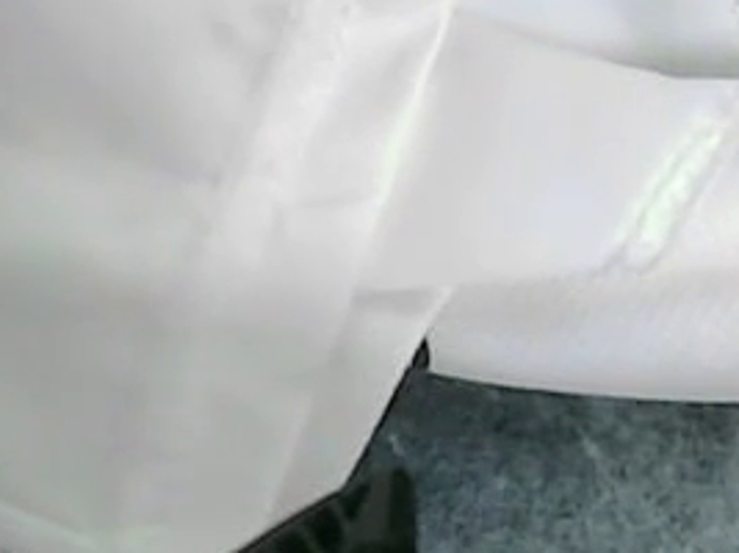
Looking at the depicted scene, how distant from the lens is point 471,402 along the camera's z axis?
0.158 metres

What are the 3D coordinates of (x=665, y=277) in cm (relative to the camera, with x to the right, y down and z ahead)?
(3.6, 0.0, 15.0)

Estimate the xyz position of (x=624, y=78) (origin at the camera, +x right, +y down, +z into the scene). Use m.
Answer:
(0.032, -0.025, 0.157)

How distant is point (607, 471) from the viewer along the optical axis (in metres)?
0.155

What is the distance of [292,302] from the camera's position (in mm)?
157

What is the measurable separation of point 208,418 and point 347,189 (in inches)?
1.30

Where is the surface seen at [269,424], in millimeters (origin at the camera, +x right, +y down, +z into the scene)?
(-12, 18, 155)

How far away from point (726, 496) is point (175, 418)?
6.9 centimetres

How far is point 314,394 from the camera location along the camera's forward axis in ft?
0.511

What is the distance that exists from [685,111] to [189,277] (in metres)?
0.065

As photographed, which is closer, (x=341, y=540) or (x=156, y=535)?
(x=341, y=540)

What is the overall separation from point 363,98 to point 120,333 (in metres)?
0.042

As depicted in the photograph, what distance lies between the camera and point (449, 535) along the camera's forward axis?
0.155 m

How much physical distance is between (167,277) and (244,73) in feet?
0.090

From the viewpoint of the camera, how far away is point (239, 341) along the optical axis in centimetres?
15.7

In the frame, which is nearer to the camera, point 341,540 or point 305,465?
point 341,540

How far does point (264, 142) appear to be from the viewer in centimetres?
15.9

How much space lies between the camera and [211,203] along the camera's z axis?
0.522ft

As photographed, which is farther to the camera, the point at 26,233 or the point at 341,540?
the point at 26,233

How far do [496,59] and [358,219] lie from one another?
0.028 metres

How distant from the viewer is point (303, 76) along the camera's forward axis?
162 millimetres
